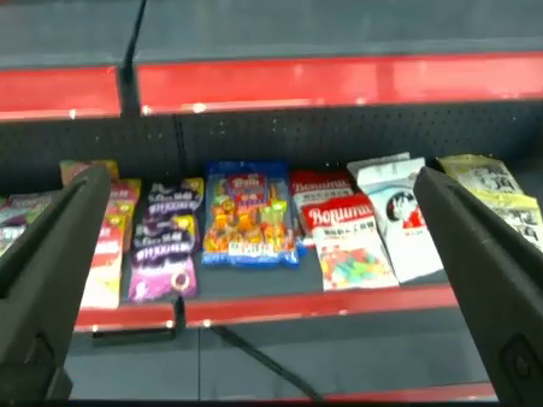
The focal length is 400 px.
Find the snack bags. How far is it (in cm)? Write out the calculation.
Location: (242, 208)
Edge pixels: (205, 214), (291, 214)
Span in the image = 291 - 205 = 86 px
Real span ≈ 15.5 cm
Distance from the camera = focal length · real span / span in the image = 400 · 15.5 / 86 = 72.1 cm
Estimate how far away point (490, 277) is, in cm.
8.9
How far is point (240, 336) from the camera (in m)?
0.99
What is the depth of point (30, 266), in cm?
8.4
